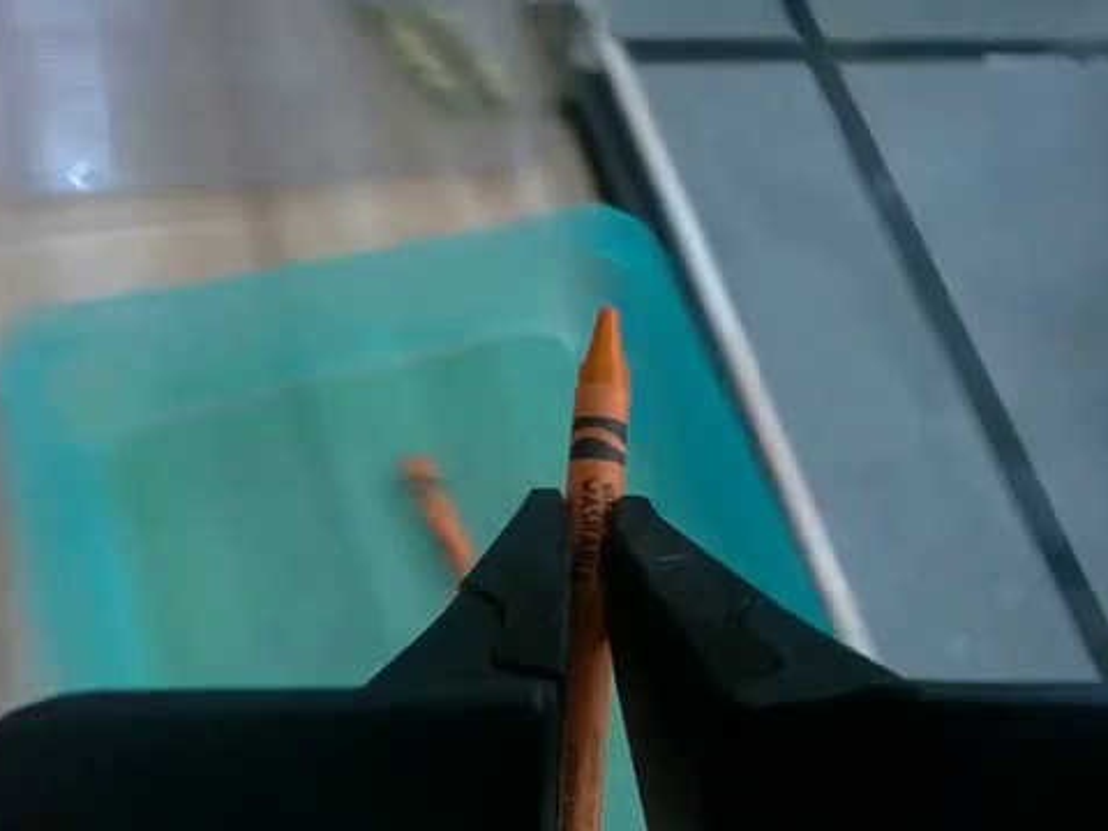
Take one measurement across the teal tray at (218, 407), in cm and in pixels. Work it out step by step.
True size ≈ 19.9 cm
Opposite edges: (12, 500), (739, 414)
Size in the image = √((739 − 12)² + (500 − 414)²) = 732 px
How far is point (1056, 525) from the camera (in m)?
1.355
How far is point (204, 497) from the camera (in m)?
0.241
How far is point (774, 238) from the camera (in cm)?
143.8
